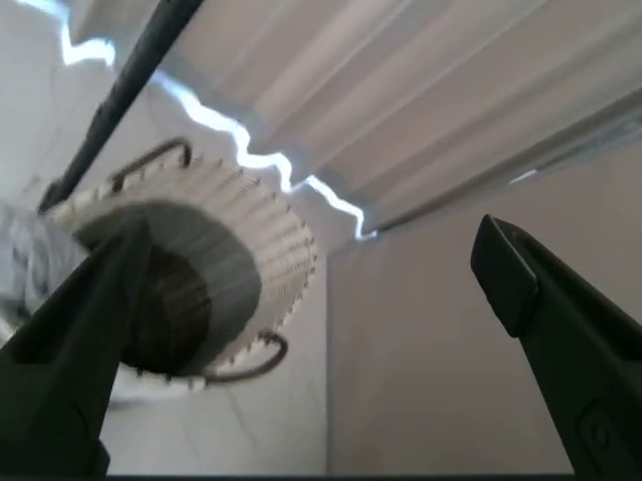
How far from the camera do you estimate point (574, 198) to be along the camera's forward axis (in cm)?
109.2

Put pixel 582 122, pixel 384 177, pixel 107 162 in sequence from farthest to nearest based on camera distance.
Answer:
pixel 384 177 > pixel 582 122 > pixel 107 162

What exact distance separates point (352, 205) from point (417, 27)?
0.717 metres

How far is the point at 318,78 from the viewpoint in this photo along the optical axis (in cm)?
121.4

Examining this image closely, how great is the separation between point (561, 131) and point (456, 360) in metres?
0.730

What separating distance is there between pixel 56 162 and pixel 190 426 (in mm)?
694

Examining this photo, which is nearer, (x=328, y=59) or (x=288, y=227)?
(x=288, y=227)

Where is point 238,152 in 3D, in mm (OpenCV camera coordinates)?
(-272, -289, 1405)

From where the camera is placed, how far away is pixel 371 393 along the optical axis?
1.197 m

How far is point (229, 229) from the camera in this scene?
85.2 centimetres

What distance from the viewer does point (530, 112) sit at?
127.8 cm

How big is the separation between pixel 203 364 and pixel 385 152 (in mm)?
951

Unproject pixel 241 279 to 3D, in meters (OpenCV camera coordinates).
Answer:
(-0.170, 0.083, 0.908)

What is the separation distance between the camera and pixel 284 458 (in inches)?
43.28

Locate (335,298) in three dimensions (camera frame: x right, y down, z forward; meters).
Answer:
(0.043, 0.191, 1.432)

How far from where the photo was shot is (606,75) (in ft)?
3.832

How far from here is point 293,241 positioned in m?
0.843

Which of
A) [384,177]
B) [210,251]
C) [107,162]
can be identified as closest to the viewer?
[210,251]

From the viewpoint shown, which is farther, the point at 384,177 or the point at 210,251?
the point at 384,177

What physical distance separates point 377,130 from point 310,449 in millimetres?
953

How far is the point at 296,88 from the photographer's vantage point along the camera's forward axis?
4.146ft

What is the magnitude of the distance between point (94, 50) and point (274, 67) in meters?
0.507

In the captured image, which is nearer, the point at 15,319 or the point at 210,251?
the point at 15,319
